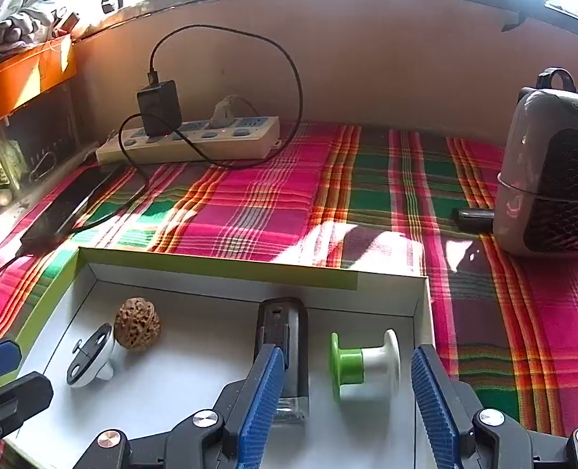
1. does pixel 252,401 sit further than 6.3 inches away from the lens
Nope
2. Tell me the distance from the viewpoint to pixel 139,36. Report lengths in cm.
Estimated at 42.0 centimeters.
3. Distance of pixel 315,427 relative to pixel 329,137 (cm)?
Looks like 34.4 centimeters.
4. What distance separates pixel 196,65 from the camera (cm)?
Estimated at 43.7 centimeters.
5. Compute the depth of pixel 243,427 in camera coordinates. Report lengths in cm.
Pixel 243,427 sits about 7.3 centimeters away.
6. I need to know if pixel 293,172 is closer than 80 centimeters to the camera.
Yep
